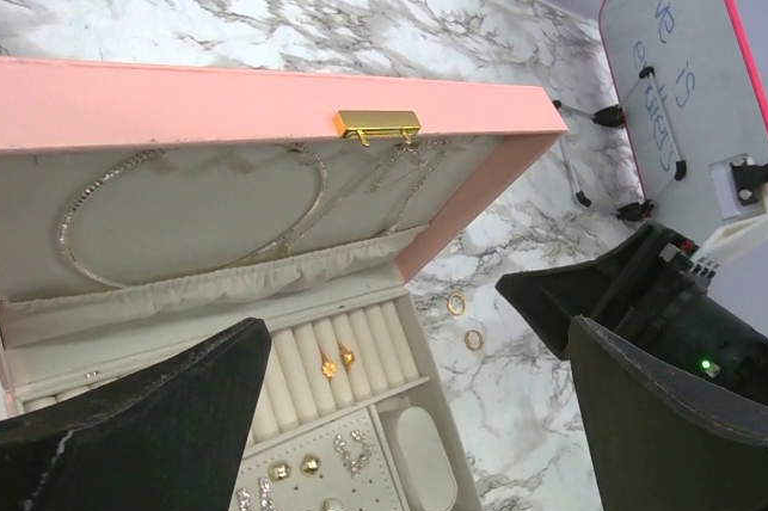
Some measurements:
Prompt: Of the lid at column 136, row 177 or the gold stud at column 312, row 461, which would a right-moving sweep hit last?
Response: the gold stud

Prompt: Imagine showing someone this image flipped left-to-right; which object would they see farther left, the gold stud at column 312, row 461 or the lid at column 136, row 177?
Response: the gold stud

Prompt: Want the box at column 178, row 201 closer to the image centre? Push it from which side, left or right?
Response: left

Prompt: Towing the gold stud at column 312, row 461 and the lid at column 136, row 177 away from the lens together, is the gold stud at column 312, row 461 the trailing one?
Response: no

